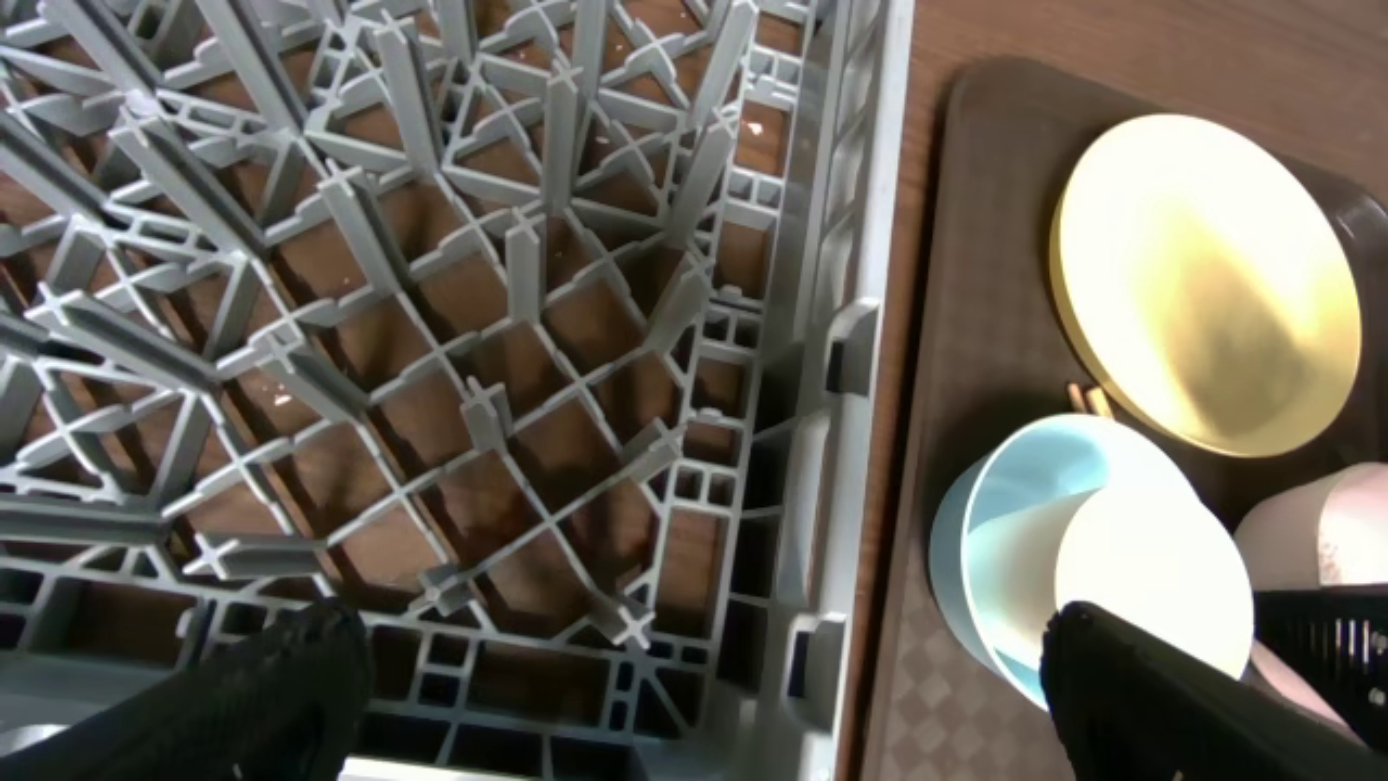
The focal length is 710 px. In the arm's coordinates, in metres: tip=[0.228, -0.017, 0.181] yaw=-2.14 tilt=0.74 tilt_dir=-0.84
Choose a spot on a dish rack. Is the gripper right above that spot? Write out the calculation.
Dish rack: at (441, 311)
Going straight down, the gripper lands at: (579, 595)
Offset right in the picture ≈ -0.062 m
Offset up in the picture ≈ 0.110 m
Picture right, in the arm's axes = (cos(yaw), sin(yaw)) = (cos(-2.14), sin(-2.14)) = (-0.539, -0.842)
Picture up, in the arm's axes = (-sin(yaw), cos(yaw)) = (0.842, -0.539)
Move = offset right × picture right + offset up × picture up = -0.062 × (-0.539, -0.842) + 0.110 × (0.842, -0.539) = (0.126, -0.007) m
New position = tip + move = (0.228, -0.017) + (0.126, -0.007) = (0.354, -0.024) m
Length of the move = √(0.126² + (-0.007)²) = 0.126 m
Lined up (within 0.02 m)? 0.126 ≥ 0.02, so no
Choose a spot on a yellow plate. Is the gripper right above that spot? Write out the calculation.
Yellow plate: at (1202, 283)
Going straight down, the gripper lands at: (579, 595)
Offset right in the picture ≈ 0.321 m
Offset up in the picture ≈ 0.162 m
Picture right, in the arm's axes = (cos(yaw), sin(yaw)) = (cos(-2.14), sin(-2.14)) = (-0.539, -0.842)
Picture up, in the arm's axes = (-sin(yaw), cos(yaw)) = (0.842, -0.539)
Move = offset right × picture right + offset up × picture up = 0.321 × (-0.539, -0.842) + 0.162 × (0.842, -0.539) = (-0.037, -0.358) m
New position = tip + move = (0.228, -0.017) + (-0.037, -0.358) = (0.191, -0.375) m
Length of the move = √((-0.037)² + (-0.358)²) = 0.360 m
Lined up (within 0.02 m)? 0.360 ≥ 0.02, so no
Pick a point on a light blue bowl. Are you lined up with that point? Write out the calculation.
Light blue bowl: at (1072, 454)
Going straight down, the gripper lands at: (579, 595)
Offset right in the picture ≈ 0.204 m
Offset up in the picture ≈ 0.059 m
Picture right, in the arm's axes = (cos(yaw), sin(yaw)) = (cos(-2.14), sin(-2.14)) = (-0.539, -0.842)
Picture up, in the arm's axes = (-sin(yaw), cos(yaw)) = (0.842, -0.539)
Move = offset right × picture right + offset up × picture up = 0.204 × (-0.539, -0.842) + 0.059 × (0.842, -0.539) = (-0.060, -0.204) m
New position = tip + move = (0.228, -0.017) + (-0.060, -0.204) = (0.168, -0.221) m
Length of the move = √((-0.060)² + (-0.204)²) = 0.213 m
Lined up (within 0.02 m)? 0.213 ≥ 0.02, so no
